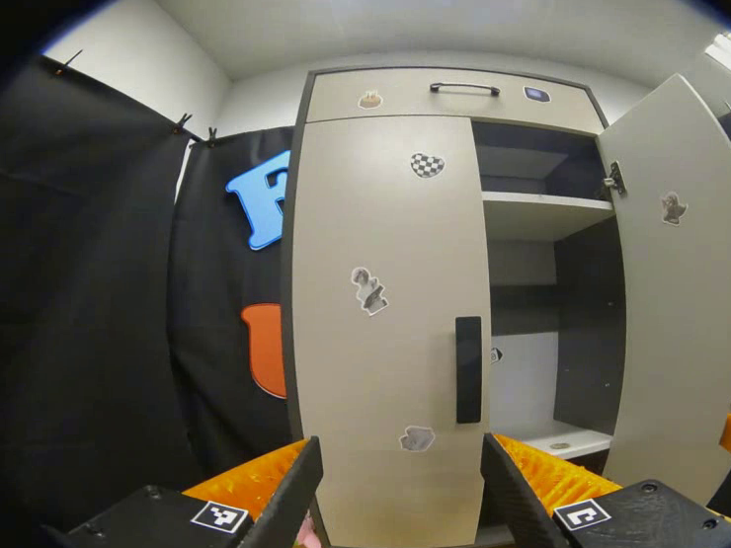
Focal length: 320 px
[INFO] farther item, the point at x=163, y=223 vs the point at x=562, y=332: the point at x=163, y=223
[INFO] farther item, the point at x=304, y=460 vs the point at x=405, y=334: the point at x=405, y=334
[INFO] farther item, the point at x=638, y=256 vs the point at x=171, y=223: the point at x=171, y=223
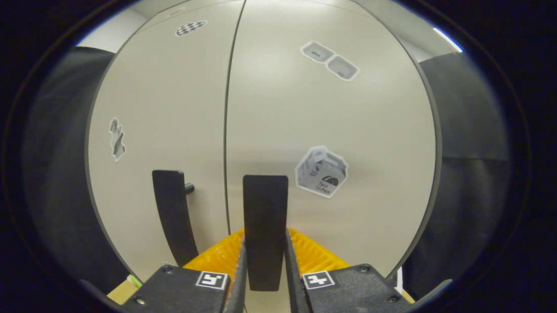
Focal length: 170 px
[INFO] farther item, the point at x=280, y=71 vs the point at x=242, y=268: the point at x=280, y=71
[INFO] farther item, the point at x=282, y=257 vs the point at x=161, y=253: the point at x=161, y=253
